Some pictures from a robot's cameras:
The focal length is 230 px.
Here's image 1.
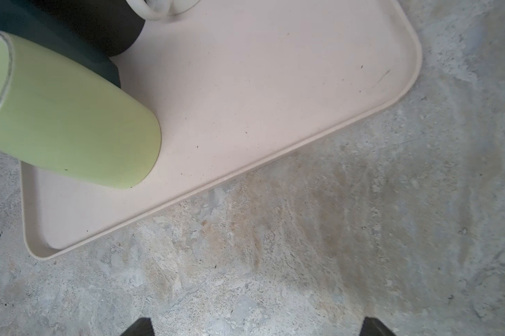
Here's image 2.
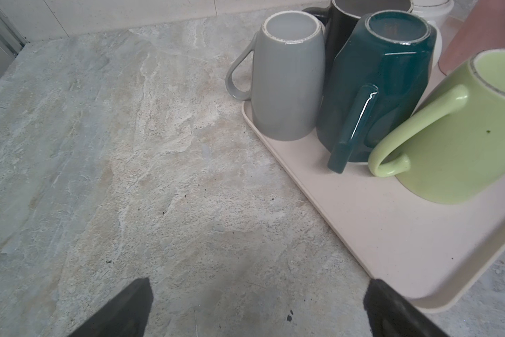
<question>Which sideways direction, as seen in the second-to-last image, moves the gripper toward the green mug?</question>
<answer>left</answer>
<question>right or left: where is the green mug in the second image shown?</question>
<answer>right</answer>
